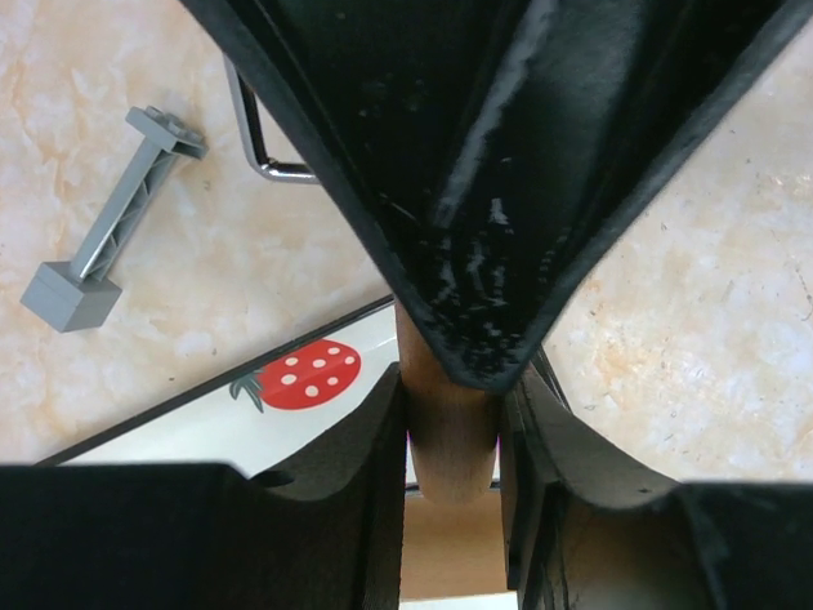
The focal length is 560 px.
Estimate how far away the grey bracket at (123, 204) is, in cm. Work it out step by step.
Real span ≈ 13.9 cm
Edges: (51, 323), (176, 117)
Span in pixels = sqrt((176 - 51)^2 + (323 - 117)^2) = 241 px
Depth = focal length * real span / span in pixels = 560 * 13.9 / 241 = 32.3 cm
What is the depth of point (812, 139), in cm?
29.1
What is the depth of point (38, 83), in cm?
34.1
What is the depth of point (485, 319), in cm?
9.0
